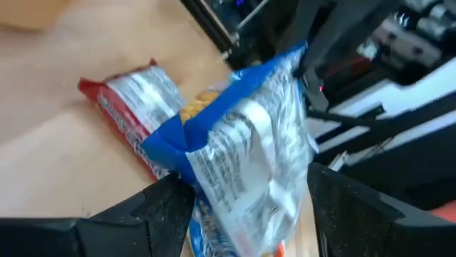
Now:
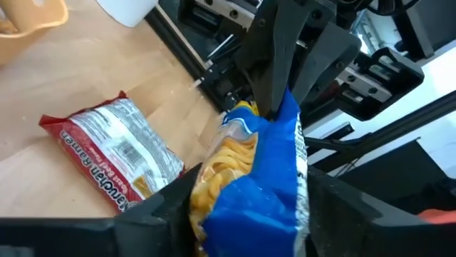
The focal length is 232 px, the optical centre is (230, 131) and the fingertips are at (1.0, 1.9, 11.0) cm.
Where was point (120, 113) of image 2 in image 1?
[152, 80]
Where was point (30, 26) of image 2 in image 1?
out of view
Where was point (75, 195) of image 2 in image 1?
[113, 158]
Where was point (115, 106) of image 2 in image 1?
[147, 72]
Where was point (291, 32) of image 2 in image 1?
out of view
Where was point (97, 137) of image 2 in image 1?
[131, 102]
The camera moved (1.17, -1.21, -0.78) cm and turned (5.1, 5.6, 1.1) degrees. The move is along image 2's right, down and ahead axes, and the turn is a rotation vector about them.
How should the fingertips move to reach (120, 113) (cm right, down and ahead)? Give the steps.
Match in image 1: (152, 80)
Lens distortion: small, but the point shifts too little to triangulate reliably
Depth by eye ≈ 25.4 cm
Right of the camera = (x − centre x) × depth ÷ focal length = (120 − 230) × 25.4 ÷ 232 = -12.0 cm
Down from the camera = (y − centre y) × depth ÷ focal length = (113 − 131) × 25.4 ÷ 232 = -2.0 cm
From the fingertips = (right, down, depth) − fingertips = (-12.0, -2.0, 25.4) − (1.0, 1.9, 11.0) = (-13.0, -3.9, 14.4) cm
Is that point where the fingertips would close? no
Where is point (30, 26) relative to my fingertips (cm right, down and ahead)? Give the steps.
Match in image 1: out of view, so can't triangulate
Depth by eye ≈ 21.7 cm
Right of the camera ≈ -18.9 cm
Down from the camera ≈ -10.0 cm
From the fingertips = (right, down, depth) − fingertips = (-18.9, -10.0, 21.7) − (1.0, 1.9, 11.0) = (-19.9, -11.9, 10.7) cm
Is that point where the fingertips would close? no
